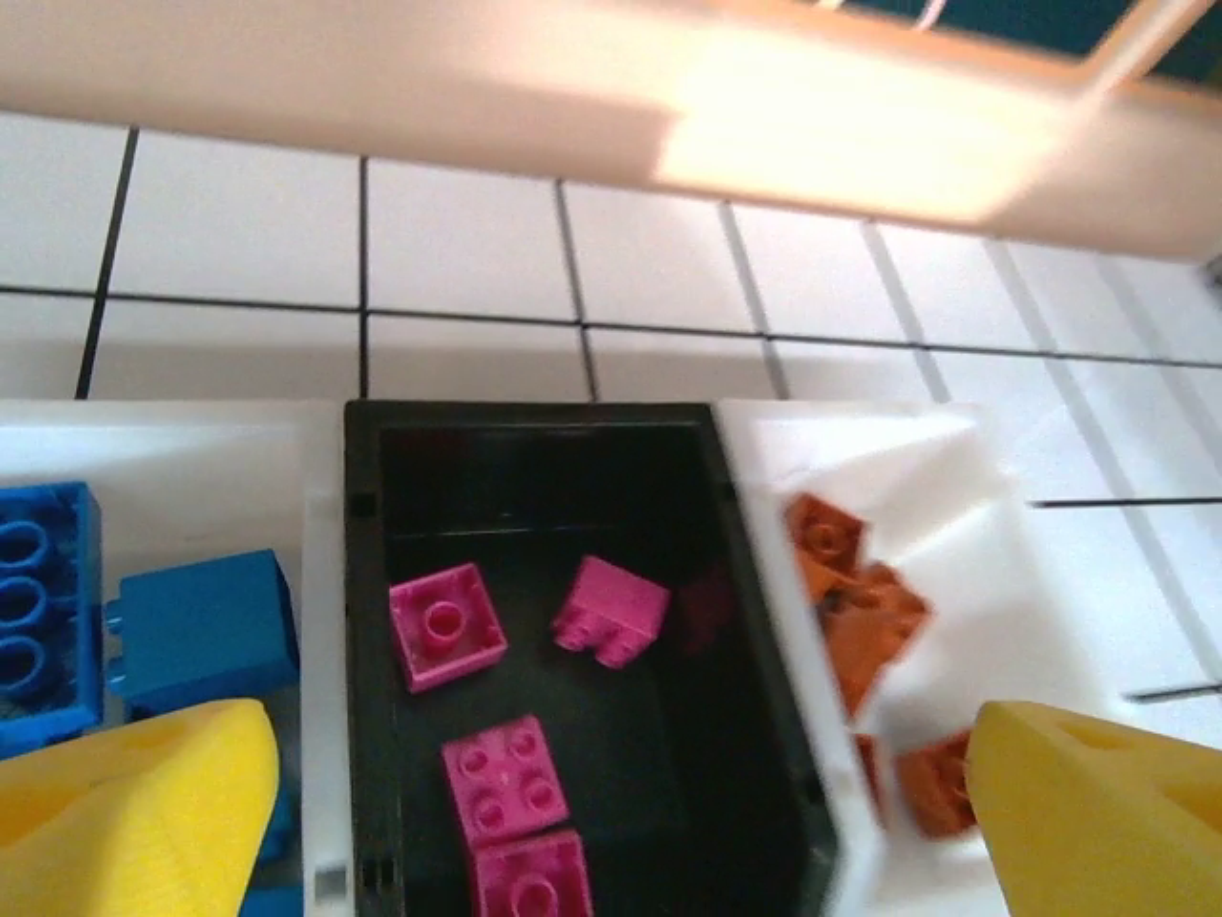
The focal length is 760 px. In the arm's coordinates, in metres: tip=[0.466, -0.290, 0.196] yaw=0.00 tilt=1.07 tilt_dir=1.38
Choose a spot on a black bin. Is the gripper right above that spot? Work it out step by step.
Black bin: at (552, 459)
Spot straight below the gripper: (432, 863)
Error right in the picture: about 0.016 m
Error up in the picture: about 0.115 m
Picture right, in the arm's axes = (cos(yaw), sin(yaw)) = (cos(0.00), sin(0.00)) = (1.000, 0.000)
Picture up, in the arm's axes = (-sin(yaw), cos(yaw)) = (0.000, 1.000)
Move = error right * picture right + error up * picture up = 0.016 * (1.000, 0.000) + 0.115 * (0.000, 1.000) = (0.016, 0.115) m
New position = tip + move = (0.466, -0.290) + (0.016, 0.115) = (0.482, -0.175) m
Distance to move = sqrt(0.016^2 + 0.115^2) = 0.116 m
Lined up (within 0.02 m)? 0.116 >= 0.02, so no
